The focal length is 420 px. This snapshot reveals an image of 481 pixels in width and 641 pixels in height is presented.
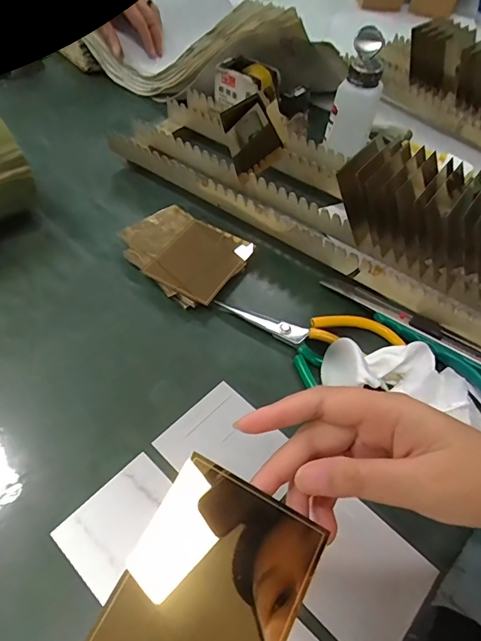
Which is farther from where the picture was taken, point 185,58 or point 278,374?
point 185,58

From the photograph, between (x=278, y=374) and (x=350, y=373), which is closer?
(x=350, y=373)

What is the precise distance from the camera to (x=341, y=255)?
1.360 ft

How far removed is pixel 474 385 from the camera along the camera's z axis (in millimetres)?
373

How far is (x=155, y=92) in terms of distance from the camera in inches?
25.64

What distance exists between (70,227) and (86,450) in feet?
0.857

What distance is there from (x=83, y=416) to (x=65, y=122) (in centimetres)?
47.4

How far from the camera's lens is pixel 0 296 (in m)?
0.413

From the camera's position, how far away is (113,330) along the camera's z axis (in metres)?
0.401

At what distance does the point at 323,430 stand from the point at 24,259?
367 millimetres

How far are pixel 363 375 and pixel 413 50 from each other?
556mm

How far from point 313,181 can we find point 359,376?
0.941 feet

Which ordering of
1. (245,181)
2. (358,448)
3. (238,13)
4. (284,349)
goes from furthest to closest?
(238,13), (245,181), (284,349), (358,448)

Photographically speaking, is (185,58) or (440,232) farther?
(185,58)

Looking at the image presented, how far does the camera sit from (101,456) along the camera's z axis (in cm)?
32.0

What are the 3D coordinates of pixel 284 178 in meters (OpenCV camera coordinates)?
(0.056, -0.180, 0.534)

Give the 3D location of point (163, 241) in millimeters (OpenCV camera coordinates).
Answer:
(-81, -83, 443)

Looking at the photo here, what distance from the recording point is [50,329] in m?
0.397

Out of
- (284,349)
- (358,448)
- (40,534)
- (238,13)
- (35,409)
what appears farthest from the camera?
(238,13)

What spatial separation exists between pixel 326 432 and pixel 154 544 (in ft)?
0.351

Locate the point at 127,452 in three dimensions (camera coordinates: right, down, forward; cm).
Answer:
(-8.7, 10.1, 32.3)

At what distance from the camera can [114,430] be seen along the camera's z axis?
33.4 cm

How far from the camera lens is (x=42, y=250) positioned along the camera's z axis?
0.449 meters
